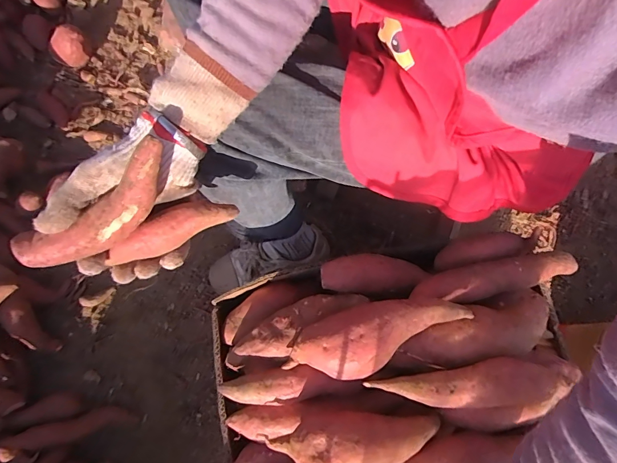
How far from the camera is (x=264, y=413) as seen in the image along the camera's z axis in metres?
0.423

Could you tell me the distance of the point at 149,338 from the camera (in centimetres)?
71.6

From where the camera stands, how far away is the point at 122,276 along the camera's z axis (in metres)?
0.377

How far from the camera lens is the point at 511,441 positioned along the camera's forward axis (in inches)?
15.05

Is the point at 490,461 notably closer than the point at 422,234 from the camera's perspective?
Yes

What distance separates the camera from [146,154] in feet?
0.980

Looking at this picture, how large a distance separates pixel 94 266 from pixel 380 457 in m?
0.320

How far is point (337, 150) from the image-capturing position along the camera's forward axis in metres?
0.393

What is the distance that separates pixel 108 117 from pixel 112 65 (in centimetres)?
12.6

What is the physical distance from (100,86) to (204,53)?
66.3cm

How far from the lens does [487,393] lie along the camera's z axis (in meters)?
0.363

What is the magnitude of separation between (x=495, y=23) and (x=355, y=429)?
13.68 inches

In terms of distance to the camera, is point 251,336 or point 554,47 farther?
point 251,336

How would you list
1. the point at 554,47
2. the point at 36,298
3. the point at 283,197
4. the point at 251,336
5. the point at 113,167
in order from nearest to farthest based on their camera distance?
the point at 554,47 < the point at 113,167 < the point at 251,336 < the point at 283,197 < the point at 36,298

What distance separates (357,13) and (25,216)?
0.726m

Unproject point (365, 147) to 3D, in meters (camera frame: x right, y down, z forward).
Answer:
(0.059, -0.085, 0.388)

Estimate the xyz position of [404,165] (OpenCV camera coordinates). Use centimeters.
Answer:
(9.9, -6.9, 39.3)

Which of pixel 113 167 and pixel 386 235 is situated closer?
pixel 113 167

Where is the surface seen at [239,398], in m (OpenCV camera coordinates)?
(-0.075, 0.182, 0.414)

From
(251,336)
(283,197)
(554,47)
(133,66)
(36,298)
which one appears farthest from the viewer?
(133,66)

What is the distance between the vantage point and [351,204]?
785 millimetres

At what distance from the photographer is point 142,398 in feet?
2.258

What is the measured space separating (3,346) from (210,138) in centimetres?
57.3
